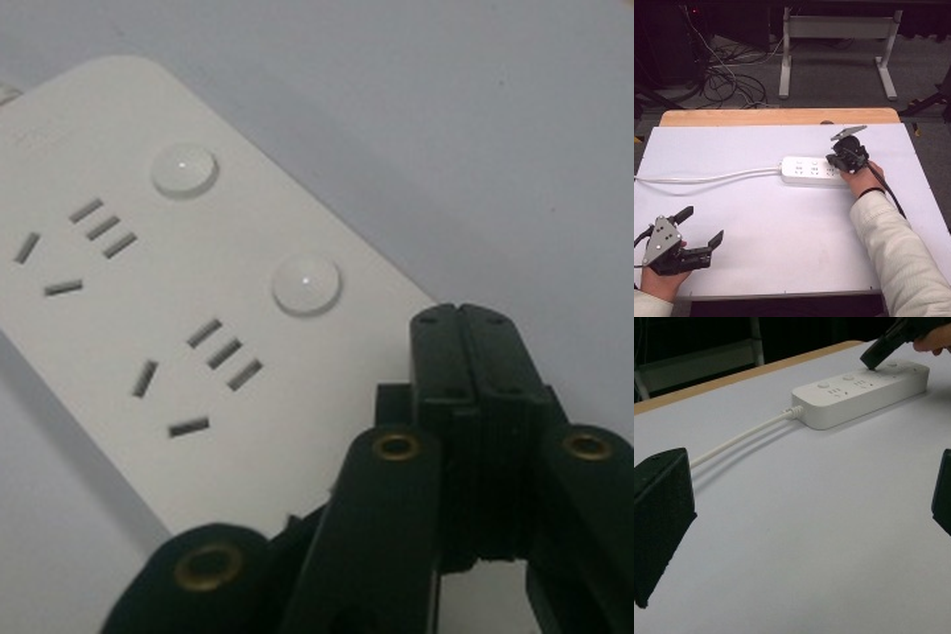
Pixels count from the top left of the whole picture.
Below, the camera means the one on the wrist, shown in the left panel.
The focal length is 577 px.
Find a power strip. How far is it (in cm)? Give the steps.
Pixel: (141, 304)
Endpoints: (52, 388), (297, 182)
Span in pixels = sqrt((297 - 52)^2 + (388 - 182)^2) = 320 px
Real span ≈ 6.6 cm
Distance = focal length * real span / span in pixels = 577 * 6.6 / 320 = 11.9 cm
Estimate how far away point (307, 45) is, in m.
0.197
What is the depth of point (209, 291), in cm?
12.0
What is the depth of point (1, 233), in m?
0.123
